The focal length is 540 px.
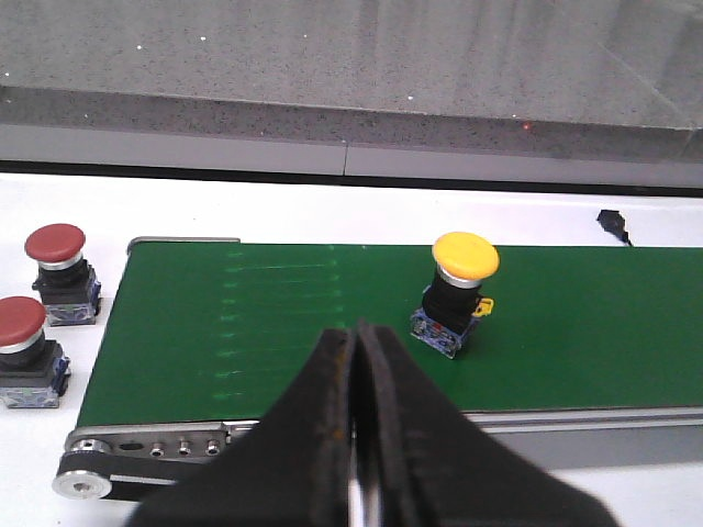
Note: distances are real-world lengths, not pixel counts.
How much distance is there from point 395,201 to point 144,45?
0.324 meters

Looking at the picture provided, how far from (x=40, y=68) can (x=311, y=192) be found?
288 mm

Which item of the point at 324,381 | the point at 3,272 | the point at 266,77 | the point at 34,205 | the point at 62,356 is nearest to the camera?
the point at 324,381

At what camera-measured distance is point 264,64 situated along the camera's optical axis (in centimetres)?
59.1

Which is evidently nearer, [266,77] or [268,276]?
[268,276]

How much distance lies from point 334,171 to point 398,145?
0.255 feet

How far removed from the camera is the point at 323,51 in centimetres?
64.1

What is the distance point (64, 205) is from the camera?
521 millimetres

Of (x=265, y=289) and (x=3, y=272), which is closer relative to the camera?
(x=265, y=289)

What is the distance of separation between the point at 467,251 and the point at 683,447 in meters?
0.235

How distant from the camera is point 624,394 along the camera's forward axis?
13.13 inches

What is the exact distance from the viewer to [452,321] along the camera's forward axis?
1.073 feet

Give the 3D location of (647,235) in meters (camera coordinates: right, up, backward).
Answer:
(0.318, 0.004, -0.586)

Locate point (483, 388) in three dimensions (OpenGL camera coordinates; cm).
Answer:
(7.9, -9.0, -32.6)

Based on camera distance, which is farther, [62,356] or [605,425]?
[62,356]

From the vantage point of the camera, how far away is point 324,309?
1.189 feet

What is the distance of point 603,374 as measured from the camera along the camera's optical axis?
34.3cm

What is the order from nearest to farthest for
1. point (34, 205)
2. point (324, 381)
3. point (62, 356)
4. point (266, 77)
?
point (324, 381), point (62, 356), point (34, 205), point (266, 77)

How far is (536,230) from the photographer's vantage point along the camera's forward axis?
0.574 m

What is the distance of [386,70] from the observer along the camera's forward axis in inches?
24.19

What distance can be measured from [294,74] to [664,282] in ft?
1.324

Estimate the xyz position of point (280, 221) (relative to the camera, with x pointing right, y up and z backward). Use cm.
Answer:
(-7.2, 1.8, -53.9)

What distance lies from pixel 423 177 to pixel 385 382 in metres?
0.536
